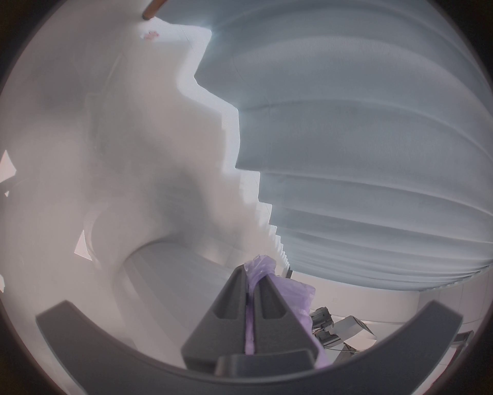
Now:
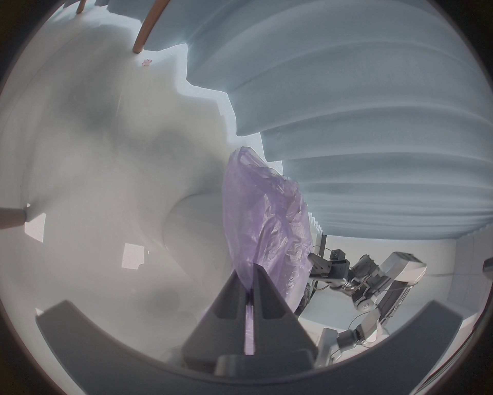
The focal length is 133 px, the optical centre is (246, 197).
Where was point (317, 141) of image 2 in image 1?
[321, 198]
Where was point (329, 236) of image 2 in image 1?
[295, 272]
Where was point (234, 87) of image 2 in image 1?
[250, 106]
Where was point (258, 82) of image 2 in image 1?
[283, 112]
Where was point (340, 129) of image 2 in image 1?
[350, 192]
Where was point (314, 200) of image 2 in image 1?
[292, 242]
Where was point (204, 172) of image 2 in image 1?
[180, 208]
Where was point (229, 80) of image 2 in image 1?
[248, 96]
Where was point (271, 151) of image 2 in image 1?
[267, 192]
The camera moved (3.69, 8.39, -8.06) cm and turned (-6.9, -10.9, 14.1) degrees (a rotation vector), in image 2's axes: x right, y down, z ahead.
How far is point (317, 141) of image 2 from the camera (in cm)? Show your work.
Match in image 1: (321, 198)
Lens distortion: too large to triangulate
Estimated depth ≈ 37.7 cm
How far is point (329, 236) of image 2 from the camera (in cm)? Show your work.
Match in image 1: (295, 272)
Lens distortion: too large to triangulate
Estimated depth ≈ 200.6 cm
